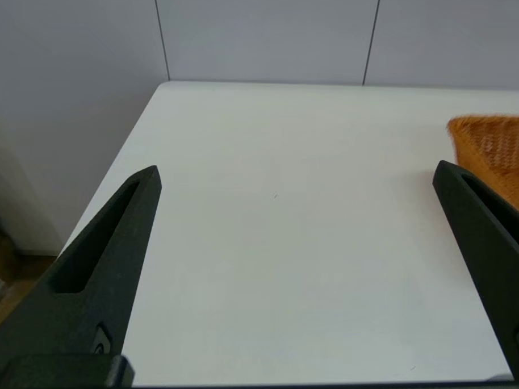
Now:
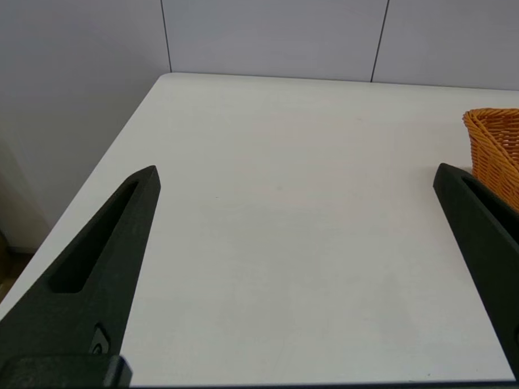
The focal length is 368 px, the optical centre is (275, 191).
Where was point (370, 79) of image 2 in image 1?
[362, 82]
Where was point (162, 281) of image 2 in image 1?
[169, 290]
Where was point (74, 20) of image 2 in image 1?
[73, 34]
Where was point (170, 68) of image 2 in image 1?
[168, 76]
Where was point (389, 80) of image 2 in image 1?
[380, 83]
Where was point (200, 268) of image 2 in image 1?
[204, 277]
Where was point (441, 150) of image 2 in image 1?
[429, 154]
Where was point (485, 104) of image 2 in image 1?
[470, 107]
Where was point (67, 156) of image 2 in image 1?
[70, 162]
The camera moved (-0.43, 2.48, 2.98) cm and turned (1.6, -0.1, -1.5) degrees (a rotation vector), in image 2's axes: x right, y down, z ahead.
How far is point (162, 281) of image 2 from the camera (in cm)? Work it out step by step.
Same point in image 1: (169, 290)
Lens distortion: small
Without the rotation = (169, 290) rotated by (-1.6, 0.1, 1.5) degrees = (166, 298)
Disparity in y = 298 - 281 = 17 px
Pixels from centre = 298 - 191 = 107 px
Depth = (focal length · move down - pixels from centre · move ahead) / disparity = (368 · 2.48 - 107 · 2.98) / 17 = (912.64 - 318.86) / 17 = 593.78 / 17 = 34.9 cm
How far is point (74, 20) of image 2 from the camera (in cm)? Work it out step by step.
Same point in image 1: (73, 34)
Lens distortion: small
Without the rotation = (73, 34) rotated by (-1.6, 0.1, 1.5) degrees = (80, 41)
Disparity in y = 41 - 20 = 21 px
Pixels from centre = 41 - 191 = -150 px
Depth = (focal length · move down - pixels from centre · move ahead) / disparity = (368 · 2.48 - (-150) · 2.98) / 21 = (912.64 - (-447)) / 21 = 1359.64 / 21 = 64.7 cm
